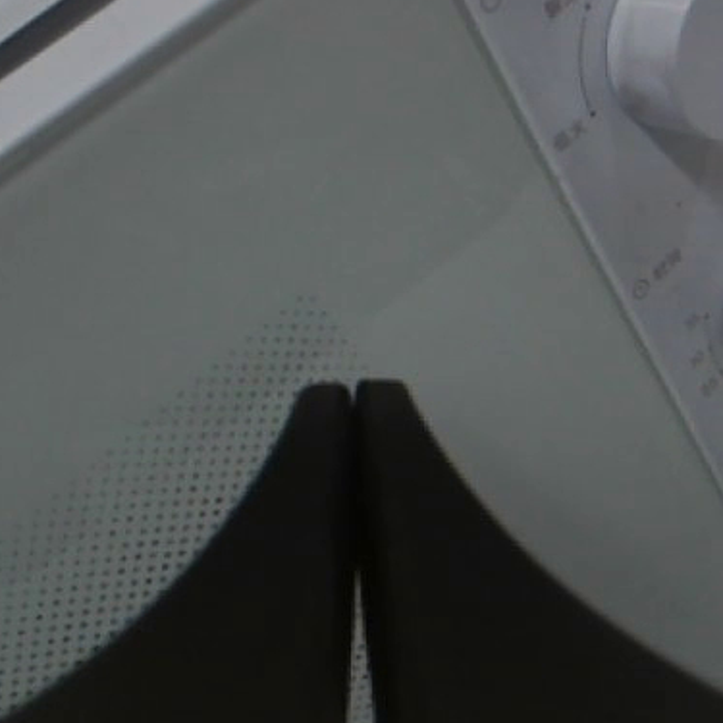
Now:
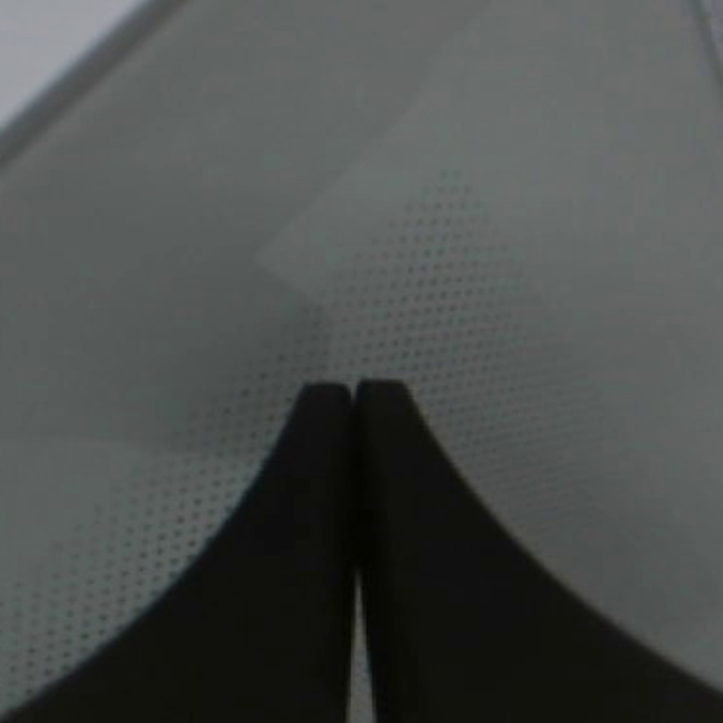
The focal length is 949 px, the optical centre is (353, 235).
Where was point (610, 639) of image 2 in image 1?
on the gripper
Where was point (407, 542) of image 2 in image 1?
on the gripper
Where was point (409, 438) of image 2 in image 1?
on the gripper
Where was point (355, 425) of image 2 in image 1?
on the gripper
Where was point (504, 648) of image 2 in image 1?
on the gripper
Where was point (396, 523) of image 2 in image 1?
on the gripper
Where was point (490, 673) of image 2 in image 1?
on the gripper
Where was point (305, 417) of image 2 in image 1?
on the gripper
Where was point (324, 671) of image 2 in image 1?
on the gripper
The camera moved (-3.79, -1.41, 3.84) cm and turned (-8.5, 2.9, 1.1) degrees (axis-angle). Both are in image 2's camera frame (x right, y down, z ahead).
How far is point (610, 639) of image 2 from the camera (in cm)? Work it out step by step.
Match in image 1: it moves with the camera, so can't triangulate
Estimated depth ≈ 6.7 cm
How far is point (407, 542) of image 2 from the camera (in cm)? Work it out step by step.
Match in image 1: it moves with the camera, so can't triangulate
Estimated depth ≈ 8.2 cm
